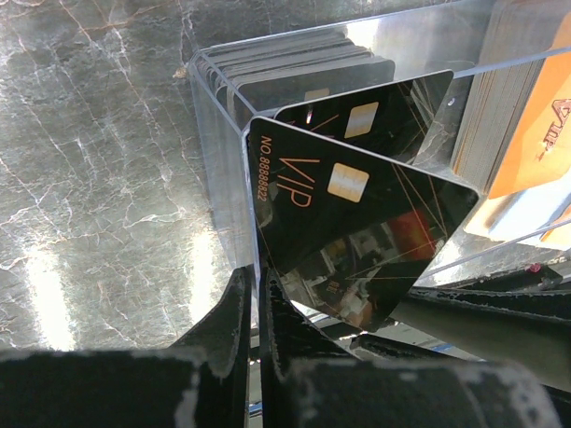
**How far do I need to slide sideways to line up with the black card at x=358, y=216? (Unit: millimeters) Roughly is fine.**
right 30 millimeters

